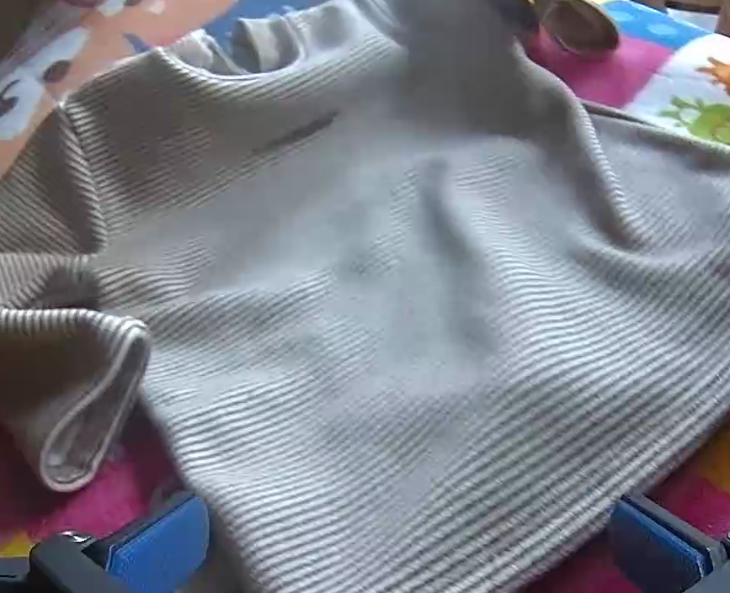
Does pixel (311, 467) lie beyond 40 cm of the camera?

Nope.

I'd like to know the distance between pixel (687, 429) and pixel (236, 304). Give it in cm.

Around 18.4 cm, point to point.

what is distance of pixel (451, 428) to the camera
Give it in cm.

That's 17.7 cm.

